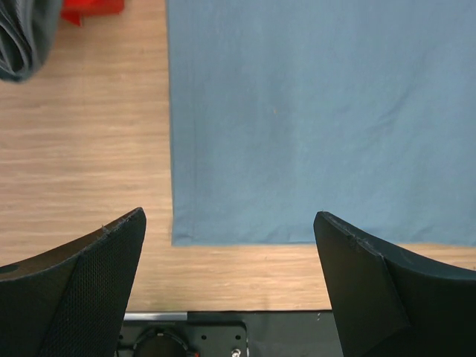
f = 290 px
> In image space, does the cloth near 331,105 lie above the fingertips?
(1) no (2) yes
(2) yes
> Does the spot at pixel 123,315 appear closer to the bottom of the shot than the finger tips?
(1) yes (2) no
(1) yes
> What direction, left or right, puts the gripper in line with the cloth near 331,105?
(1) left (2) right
(2) right
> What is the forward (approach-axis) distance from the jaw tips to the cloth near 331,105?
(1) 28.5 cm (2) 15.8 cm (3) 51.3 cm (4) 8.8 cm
(2) 15.8 cm
